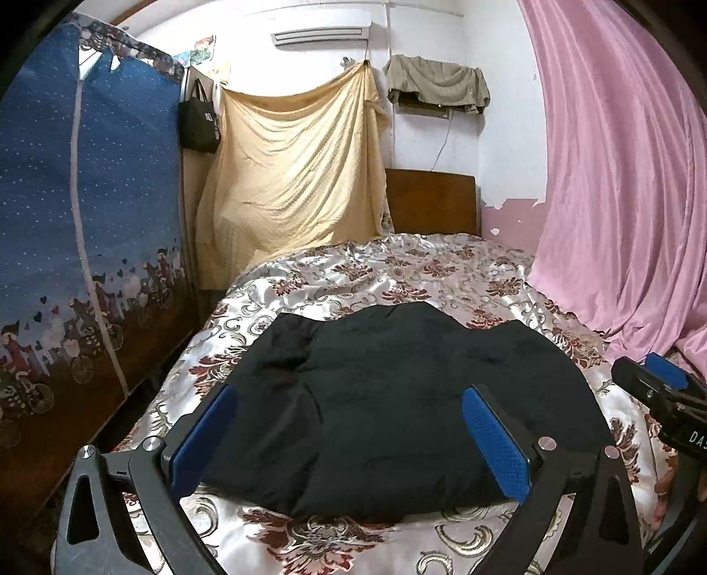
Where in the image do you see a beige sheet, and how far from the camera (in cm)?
(292, 178), 147.1 cm

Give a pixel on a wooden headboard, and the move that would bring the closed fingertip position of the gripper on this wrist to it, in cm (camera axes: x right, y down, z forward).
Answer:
(431,201), offset (59.5, -80.4, 169.1)

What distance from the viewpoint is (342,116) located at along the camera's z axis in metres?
1.497

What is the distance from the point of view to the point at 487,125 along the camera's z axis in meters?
1.514

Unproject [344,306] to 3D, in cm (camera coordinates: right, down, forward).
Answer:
(-1.2, -0.3, 73.8)

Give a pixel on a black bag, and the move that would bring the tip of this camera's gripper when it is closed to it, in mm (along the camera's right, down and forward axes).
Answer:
(199, 119), offset (-800, -1036, 900)

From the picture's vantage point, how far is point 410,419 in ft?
0.798

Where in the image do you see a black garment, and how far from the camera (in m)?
[398, 398], 0.265 m

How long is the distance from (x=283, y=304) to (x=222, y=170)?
1.160 metres

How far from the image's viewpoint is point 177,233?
1100 mm

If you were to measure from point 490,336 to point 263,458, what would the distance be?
36.7cm

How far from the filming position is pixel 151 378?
3.037 ft

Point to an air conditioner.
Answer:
[319,33]

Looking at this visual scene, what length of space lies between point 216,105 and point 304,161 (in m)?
0.751

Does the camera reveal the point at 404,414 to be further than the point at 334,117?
No

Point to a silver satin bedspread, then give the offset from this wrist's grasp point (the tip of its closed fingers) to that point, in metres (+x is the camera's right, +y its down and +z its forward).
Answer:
(398, 274), offset (0.182, -0.156, 0.871)

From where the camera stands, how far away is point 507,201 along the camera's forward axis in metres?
1.489

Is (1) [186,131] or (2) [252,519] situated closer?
(2) [252,519]

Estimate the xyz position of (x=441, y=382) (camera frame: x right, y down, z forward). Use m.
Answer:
(0.101, 0.082, 0.278)

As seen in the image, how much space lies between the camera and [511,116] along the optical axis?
1.196 metres

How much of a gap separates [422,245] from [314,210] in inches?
26.27

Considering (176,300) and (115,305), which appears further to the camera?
(176,300)

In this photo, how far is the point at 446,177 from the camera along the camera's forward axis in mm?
1775
